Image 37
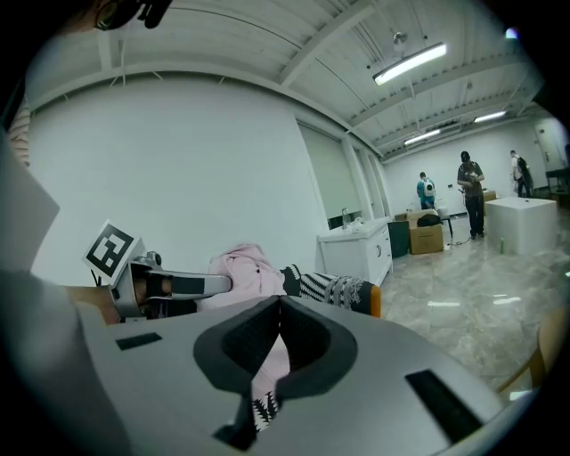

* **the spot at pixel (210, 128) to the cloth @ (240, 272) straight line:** 1.21 m
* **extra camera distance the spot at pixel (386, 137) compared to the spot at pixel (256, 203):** 2.07 m
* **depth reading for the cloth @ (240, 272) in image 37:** 0.20 m
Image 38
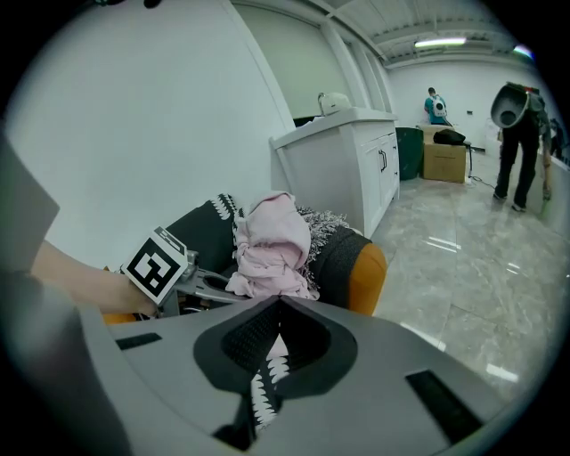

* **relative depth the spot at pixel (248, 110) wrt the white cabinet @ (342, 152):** 0.12 m
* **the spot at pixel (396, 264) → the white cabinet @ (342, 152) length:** 0.70 m
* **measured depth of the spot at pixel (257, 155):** 0.69 m
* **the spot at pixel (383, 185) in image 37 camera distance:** 3.56 m
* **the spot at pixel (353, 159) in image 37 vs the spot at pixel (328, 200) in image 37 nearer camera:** The spot at pixel (328, 200) in image 37
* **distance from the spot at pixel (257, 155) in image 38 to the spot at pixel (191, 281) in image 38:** 0.72 m
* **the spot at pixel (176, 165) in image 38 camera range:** 0.48 m
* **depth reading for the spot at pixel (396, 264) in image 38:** 0.65 m
